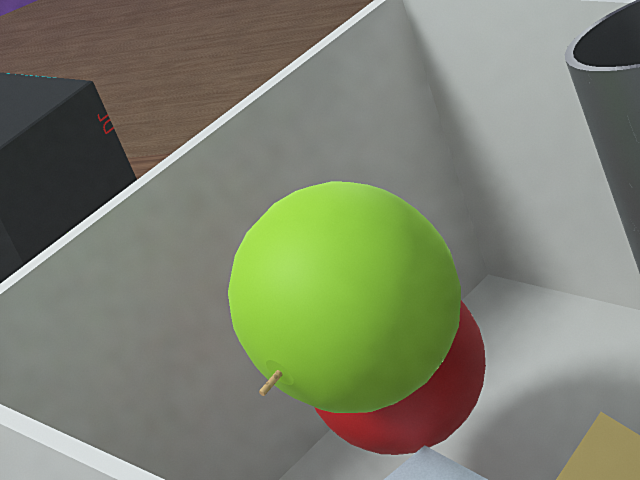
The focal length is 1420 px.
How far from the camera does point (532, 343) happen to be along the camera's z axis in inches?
26.99

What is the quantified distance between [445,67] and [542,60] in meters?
0.060

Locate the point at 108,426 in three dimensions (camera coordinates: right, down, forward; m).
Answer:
(-0.087, 0.077, 0.585)

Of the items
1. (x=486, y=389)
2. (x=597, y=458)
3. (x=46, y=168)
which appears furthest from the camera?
(x=486, y=389)

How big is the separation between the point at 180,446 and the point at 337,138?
0.513ft

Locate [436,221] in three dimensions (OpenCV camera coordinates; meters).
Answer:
(0.058, -0.009, 0.709)

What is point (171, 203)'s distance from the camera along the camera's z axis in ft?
1.930

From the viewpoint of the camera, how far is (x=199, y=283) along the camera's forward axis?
1.990 feet

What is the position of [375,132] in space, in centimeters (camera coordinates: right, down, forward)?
(2.6, -5.1, 66.7)

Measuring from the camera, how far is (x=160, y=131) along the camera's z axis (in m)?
2.996

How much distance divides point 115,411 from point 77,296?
5.5 centimetres

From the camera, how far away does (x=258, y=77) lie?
120.80 inches

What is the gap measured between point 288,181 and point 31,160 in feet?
0.372

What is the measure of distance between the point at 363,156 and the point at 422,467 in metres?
0.173

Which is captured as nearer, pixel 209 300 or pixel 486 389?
pixel 209 300

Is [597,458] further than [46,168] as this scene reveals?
No

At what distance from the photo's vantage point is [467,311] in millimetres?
566

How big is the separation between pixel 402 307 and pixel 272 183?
0.171 meters

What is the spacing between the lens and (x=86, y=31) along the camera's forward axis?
3660mm

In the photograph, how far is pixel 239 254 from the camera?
49.6 cm

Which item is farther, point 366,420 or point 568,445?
point 568,445

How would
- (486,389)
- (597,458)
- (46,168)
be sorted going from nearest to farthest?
(597,458)
(46,168)
(486,389)

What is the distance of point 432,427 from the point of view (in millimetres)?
550
